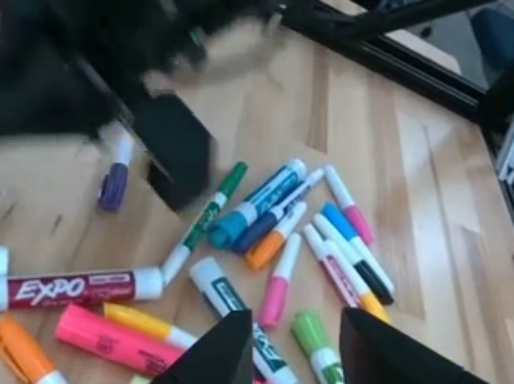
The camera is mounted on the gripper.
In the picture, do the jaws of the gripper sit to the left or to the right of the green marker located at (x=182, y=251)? Right
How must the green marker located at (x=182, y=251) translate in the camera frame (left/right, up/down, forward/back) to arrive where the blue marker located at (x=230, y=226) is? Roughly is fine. 3 cm to the right, 2 cm up, 2 cm forward
